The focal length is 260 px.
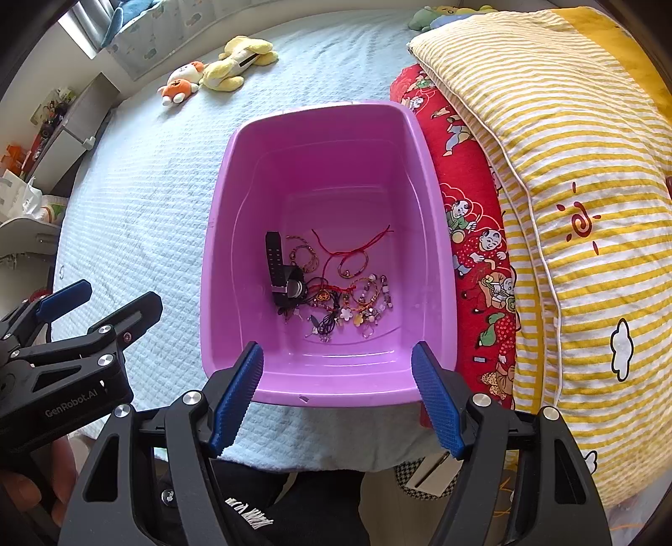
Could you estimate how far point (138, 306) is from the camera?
0.108 m

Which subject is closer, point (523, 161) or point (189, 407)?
point (189, 407)

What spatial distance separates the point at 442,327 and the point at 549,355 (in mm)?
103

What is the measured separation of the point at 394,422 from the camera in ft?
1.198

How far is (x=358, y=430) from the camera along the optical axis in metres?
0.369

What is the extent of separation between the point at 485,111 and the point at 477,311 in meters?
0.184

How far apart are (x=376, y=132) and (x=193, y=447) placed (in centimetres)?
38.6

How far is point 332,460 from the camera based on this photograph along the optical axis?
1.197 ft

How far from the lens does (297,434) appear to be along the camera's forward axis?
380 millimetres

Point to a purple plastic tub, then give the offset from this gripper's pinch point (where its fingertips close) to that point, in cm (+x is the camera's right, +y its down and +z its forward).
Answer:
(235,177), offset (-13.4, -18.0, 16.9)

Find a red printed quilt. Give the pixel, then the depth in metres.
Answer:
(471, 235), 0.225 metres

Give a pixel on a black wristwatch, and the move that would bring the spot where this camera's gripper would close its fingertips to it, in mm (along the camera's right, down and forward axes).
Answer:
[282,273], offset (-76, -54, 220)

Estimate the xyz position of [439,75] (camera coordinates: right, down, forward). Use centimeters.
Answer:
(11.8, -24.5, 20.6)

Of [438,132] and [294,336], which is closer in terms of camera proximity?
[438,132]

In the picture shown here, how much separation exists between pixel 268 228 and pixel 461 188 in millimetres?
294

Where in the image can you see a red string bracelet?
(351, 252)

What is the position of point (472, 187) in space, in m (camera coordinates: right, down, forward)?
(0.138, -0.101, 0.224)

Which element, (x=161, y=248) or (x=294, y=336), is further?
(x=161, y=248)

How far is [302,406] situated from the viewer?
21.9cm

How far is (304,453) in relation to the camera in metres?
0.370

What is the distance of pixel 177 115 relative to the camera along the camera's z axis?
1.888 ft
